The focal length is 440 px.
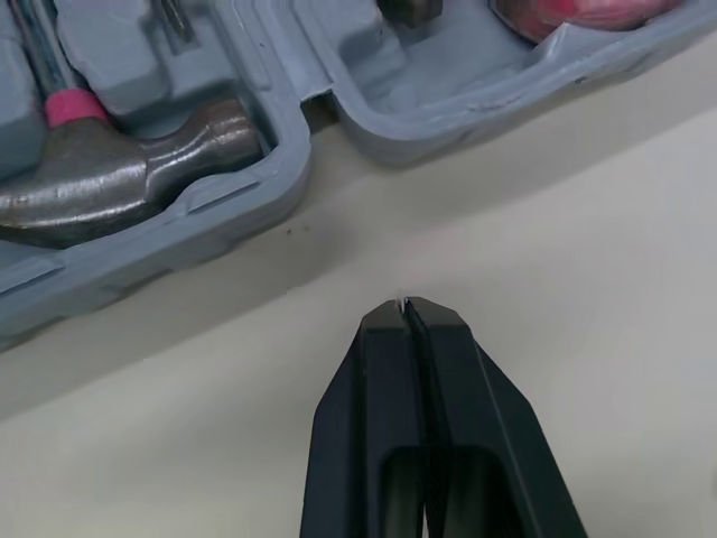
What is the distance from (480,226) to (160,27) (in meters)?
0.09

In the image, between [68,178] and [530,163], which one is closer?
[68,178]

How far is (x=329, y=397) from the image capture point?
0.07 metres

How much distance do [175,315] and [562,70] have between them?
0.10m

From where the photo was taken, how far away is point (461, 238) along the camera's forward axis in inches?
4.32

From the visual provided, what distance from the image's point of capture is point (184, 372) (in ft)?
0.33

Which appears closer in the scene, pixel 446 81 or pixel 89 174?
pixel 89 174

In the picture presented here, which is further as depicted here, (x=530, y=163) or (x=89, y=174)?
(x=530, y=163)

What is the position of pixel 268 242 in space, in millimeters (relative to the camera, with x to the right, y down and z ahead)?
(-22, -7, 108)

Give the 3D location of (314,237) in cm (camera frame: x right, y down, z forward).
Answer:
(-1.1, -0.8, 10.8)

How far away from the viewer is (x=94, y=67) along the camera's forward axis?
98 mm

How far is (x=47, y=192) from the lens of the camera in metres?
0.09

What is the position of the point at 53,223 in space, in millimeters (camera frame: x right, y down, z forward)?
(-63, -10, 90)

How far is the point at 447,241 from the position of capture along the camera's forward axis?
0.359ft

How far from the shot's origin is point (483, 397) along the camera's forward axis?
64 millimetres

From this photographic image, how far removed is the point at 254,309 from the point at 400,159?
0.05m

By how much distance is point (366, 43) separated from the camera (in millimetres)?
107

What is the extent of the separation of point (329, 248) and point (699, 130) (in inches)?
4.21

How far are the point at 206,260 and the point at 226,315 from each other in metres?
0.01

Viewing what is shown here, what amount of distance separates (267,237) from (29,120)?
0.192ft

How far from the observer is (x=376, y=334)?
76 millimetres
